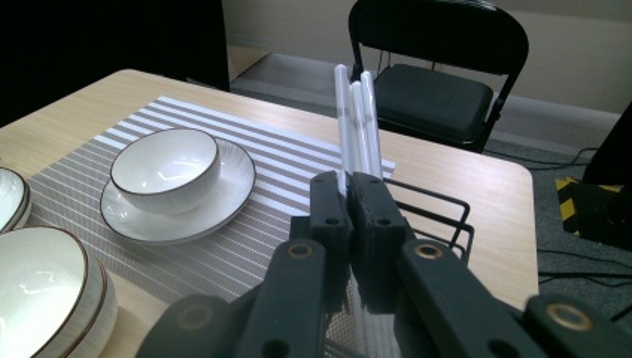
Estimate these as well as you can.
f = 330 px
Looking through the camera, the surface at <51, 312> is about 26.3 cm away.
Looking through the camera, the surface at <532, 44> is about 126.2 cm away.
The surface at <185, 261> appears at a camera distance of 34.8 cm.
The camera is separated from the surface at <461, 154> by 47.8 cm.
